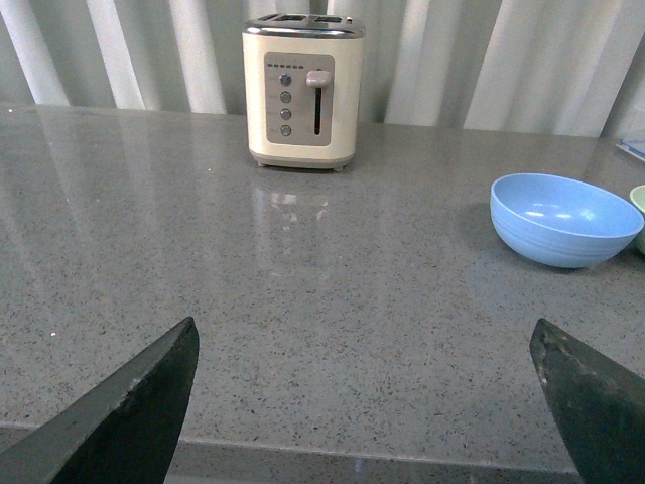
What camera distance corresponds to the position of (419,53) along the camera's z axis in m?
0.706

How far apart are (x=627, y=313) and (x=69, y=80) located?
993 millimetres

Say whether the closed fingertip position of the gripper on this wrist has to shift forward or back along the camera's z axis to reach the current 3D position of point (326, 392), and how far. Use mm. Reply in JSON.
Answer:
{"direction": "forward", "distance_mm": 158}

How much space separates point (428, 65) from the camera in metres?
0.722

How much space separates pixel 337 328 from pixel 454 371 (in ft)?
0.293

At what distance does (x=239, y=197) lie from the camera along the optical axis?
494 millimetres

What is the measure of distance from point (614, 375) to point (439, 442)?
18.1cm

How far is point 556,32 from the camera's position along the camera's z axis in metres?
0.694

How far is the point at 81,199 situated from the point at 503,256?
48.2 cm

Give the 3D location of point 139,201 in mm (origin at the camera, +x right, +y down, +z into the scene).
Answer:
(-218, -56, 478)

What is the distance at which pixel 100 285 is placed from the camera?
0.342 meters

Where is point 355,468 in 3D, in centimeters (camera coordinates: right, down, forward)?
(1.9, 12.5, 22.7)

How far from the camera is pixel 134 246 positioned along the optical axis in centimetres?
39.5

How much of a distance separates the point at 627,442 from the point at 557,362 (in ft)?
0.064

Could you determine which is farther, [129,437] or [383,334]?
[383,334]

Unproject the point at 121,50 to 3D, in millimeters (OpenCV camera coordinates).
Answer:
(-375, -367, 743)

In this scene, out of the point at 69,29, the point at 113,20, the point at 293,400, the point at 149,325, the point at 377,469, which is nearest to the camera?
the point at 377,469

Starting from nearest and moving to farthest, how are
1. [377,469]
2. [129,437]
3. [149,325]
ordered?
[129,437] → [377,469] → [149,325]

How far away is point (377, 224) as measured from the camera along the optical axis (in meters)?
0.449

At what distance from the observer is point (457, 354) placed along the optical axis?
291mm

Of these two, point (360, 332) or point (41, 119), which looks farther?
point (41, 119)

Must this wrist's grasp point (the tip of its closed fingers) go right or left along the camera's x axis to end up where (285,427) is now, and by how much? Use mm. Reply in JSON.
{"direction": "left", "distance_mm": 31}

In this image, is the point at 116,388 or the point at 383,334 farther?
the point at 383,334

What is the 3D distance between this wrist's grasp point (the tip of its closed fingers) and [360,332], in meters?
0.210

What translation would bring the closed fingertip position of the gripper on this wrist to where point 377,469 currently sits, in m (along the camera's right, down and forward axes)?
(0.022, 0.104, 0.125)

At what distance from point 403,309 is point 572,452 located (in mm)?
245

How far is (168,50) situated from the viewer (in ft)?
2.502
